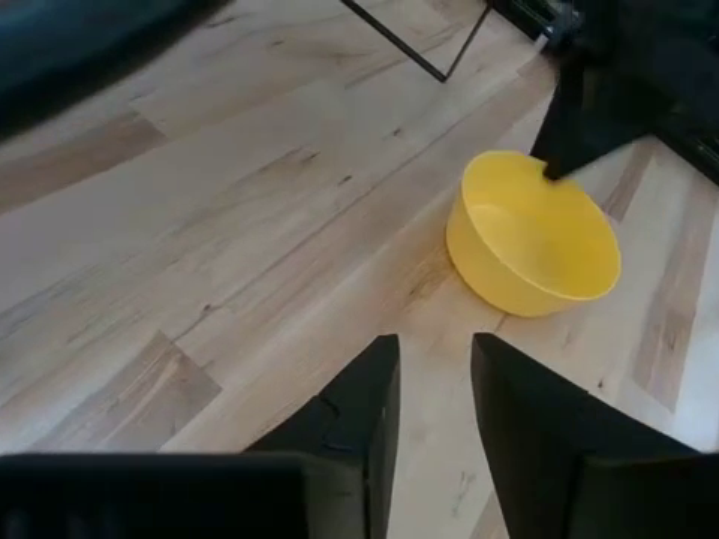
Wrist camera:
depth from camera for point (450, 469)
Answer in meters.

0.237

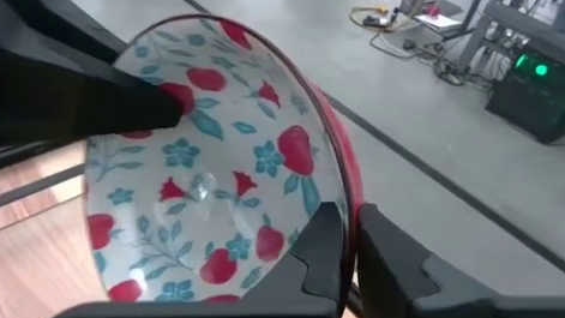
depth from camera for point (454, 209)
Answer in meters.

1.799

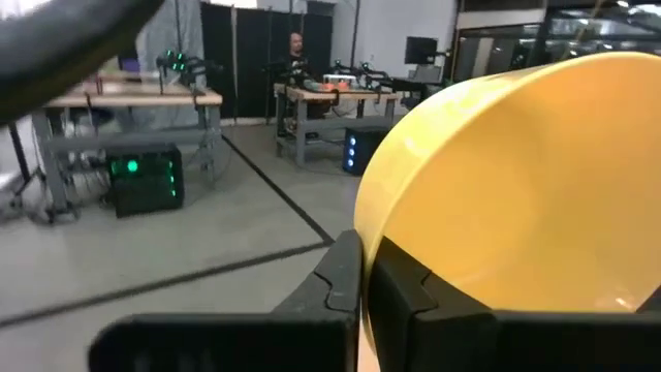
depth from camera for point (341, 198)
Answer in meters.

3.018

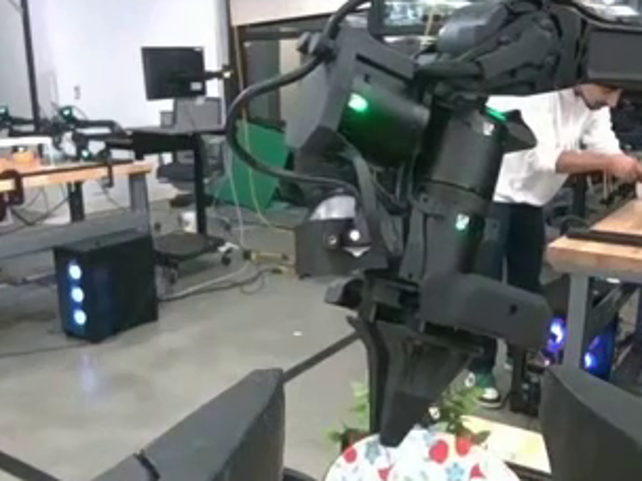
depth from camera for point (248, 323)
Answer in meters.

3.659

